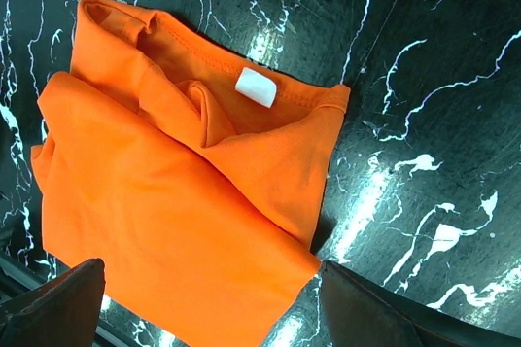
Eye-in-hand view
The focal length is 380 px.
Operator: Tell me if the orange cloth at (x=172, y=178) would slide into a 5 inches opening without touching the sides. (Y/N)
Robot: N
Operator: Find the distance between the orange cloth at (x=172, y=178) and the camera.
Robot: Its depth is about 24.8 centimetres.
